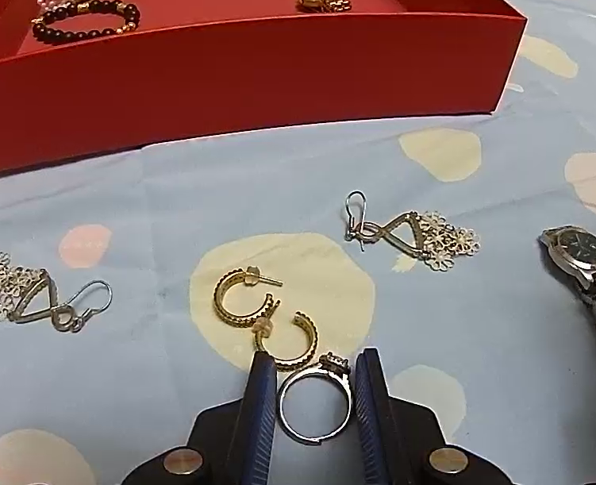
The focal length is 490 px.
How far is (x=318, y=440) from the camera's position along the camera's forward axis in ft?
0.382

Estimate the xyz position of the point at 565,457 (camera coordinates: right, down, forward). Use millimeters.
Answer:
(73, 59, 112)

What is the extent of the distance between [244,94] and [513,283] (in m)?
0.116

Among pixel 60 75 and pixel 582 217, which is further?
pixel 582 217

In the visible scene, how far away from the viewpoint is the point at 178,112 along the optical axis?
17.6 centimetres

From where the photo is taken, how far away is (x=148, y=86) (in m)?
0.163

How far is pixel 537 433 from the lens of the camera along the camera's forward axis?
11.7 centimetres

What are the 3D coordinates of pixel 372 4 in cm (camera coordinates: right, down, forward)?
(4.5, -14.9, 27.9)

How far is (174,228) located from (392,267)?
72 millimetres

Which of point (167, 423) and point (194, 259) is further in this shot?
point (194, 259)

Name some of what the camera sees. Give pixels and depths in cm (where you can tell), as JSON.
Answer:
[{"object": "red box", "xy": [223, 87], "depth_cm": 17.2}, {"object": "silver ring", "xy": [316, 402]}]

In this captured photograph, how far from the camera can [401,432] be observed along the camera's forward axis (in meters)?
0.085

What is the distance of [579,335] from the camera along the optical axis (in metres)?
0.136

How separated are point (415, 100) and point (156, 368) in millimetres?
144

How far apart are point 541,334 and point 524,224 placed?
0.151ft

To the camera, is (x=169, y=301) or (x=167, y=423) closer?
(x=167, y=423)

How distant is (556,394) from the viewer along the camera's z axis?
124 millimetres

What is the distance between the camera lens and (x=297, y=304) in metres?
0.143
